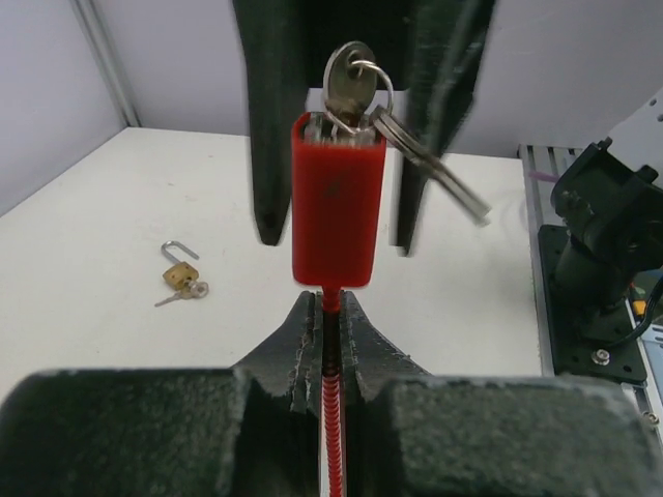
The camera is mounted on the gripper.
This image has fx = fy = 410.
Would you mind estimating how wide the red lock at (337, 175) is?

0.7 in.

